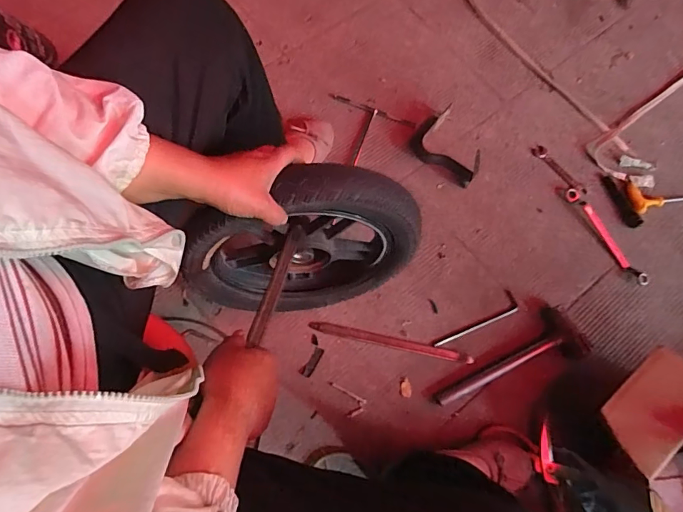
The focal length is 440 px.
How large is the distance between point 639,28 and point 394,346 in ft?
3.278

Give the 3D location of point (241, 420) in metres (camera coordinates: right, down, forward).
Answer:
(-0.080, 0.131, 0.351)

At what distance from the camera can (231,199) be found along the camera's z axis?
440 millimetres

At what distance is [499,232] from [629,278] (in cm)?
26.6

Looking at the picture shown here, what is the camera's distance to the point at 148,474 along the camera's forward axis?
250mm

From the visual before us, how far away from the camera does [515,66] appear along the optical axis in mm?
1013

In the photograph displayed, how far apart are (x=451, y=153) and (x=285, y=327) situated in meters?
0.500

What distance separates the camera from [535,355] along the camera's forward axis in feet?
2.623

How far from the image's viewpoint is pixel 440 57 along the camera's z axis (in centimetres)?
100.5

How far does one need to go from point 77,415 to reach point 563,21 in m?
1.245

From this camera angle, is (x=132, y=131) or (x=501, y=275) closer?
(x=132, y=131)

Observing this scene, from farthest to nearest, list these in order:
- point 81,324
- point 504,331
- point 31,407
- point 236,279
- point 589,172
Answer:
point 589,172
point 504,331
point 236,279
point 81,324
point 31,407

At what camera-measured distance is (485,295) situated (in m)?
0.840

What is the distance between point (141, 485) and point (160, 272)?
0.209 m

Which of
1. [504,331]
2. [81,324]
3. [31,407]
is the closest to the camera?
[31,407]

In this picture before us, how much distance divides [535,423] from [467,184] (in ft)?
1.536

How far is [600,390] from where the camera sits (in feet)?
2.451

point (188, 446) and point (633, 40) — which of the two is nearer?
point (188, 446)

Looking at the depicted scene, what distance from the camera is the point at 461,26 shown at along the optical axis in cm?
104.5

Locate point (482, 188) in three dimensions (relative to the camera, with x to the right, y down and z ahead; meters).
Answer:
(0.293, -0.140, 0.911)

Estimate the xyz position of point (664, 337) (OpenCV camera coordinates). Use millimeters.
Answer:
(606, 152, 823)

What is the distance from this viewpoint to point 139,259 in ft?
1.263

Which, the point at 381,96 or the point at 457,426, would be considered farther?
the point at 381,96
